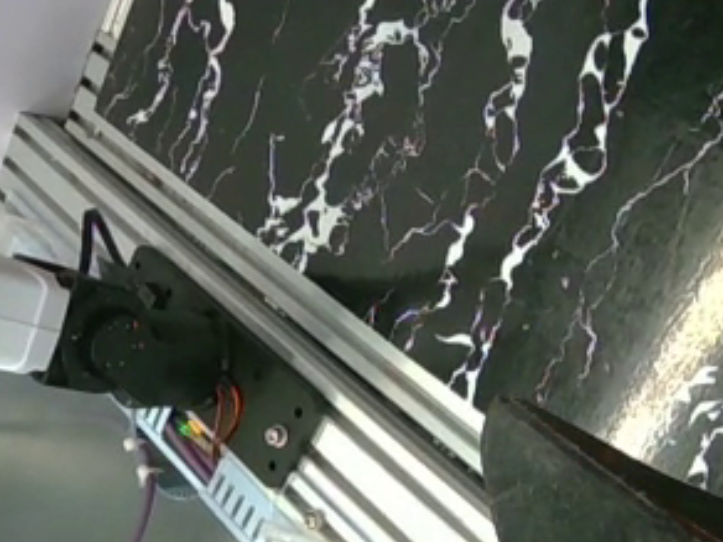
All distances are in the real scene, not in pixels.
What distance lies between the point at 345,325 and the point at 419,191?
0.298 ft

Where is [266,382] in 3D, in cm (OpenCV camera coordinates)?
(-6.0, 7.0, 60.3)

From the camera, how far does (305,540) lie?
577 mm

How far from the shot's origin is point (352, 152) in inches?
22.81

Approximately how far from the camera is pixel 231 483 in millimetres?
625

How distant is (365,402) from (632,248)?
17.5 cm

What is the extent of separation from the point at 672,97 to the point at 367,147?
0.568 ft

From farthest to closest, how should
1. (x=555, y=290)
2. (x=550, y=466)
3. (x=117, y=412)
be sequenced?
1. (x=117, y=412)
2. (x=555, y=290)
3. (x=550, y=466)

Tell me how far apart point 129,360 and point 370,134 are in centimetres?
19.0

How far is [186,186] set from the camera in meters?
0.668

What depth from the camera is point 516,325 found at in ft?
1.668

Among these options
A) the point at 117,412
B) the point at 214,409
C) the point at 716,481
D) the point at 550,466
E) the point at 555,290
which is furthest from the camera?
the point at 117,412

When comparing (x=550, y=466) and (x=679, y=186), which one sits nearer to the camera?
(x=550, y=466)

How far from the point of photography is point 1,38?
2.472ft

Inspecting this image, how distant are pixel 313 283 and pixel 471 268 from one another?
110mm

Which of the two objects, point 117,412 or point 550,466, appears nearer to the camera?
point 550,466

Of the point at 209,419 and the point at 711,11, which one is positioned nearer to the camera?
the point at 711,11

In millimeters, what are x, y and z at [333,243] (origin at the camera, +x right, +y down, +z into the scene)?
(-18, -16, 585)

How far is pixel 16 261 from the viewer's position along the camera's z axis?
1.631 feet

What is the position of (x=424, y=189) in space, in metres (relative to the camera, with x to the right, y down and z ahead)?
(0.033, -0.045, 0.547)

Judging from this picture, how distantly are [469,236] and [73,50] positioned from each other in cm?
43.5

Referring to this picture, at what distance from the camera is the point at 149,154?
69.5 centimetres

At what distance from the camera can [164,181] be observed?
2.243ft
